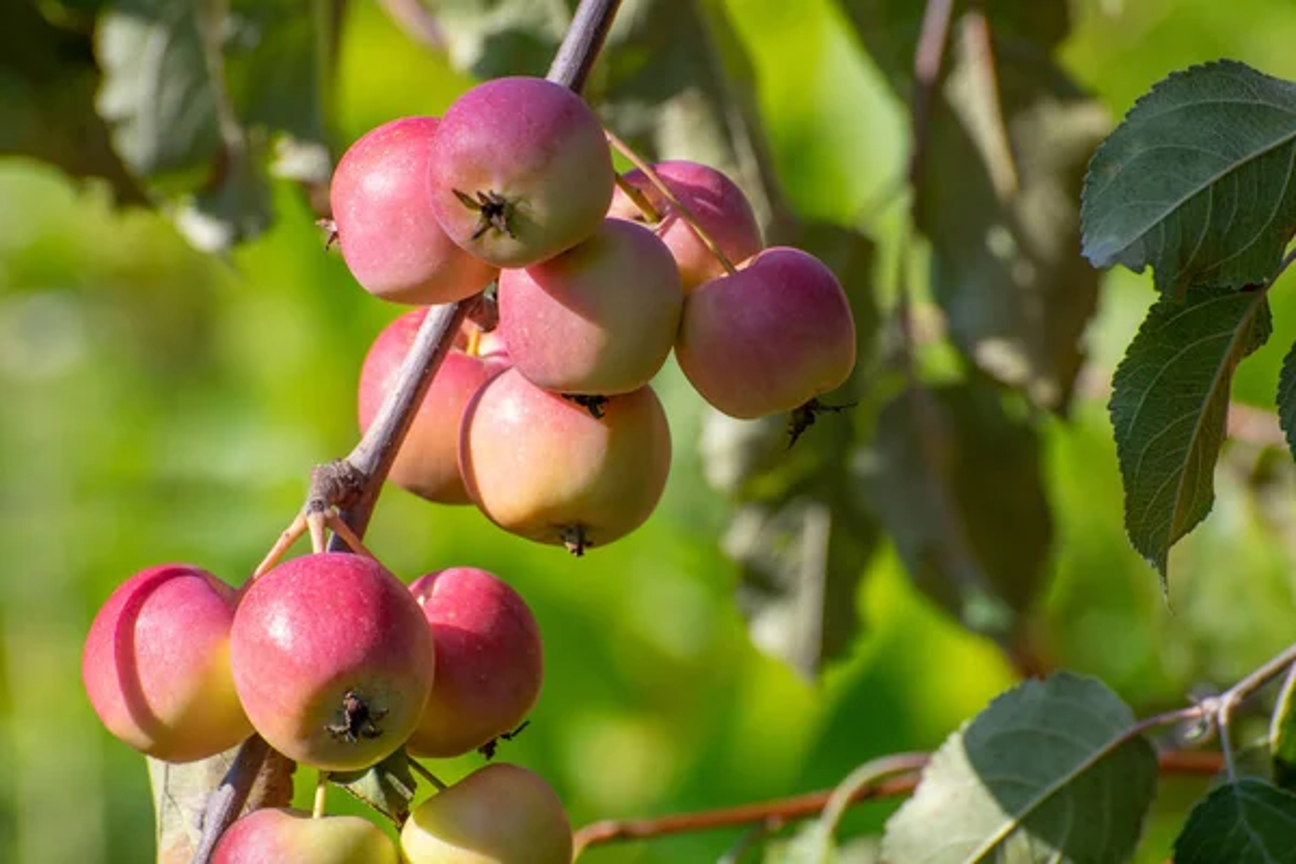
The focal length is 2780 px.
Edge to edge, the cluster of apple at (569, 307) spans 85 mm.
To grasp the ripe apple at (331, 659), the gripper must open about 35 mm.
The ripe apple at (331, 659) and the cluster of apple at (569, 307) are 70 mm apart.
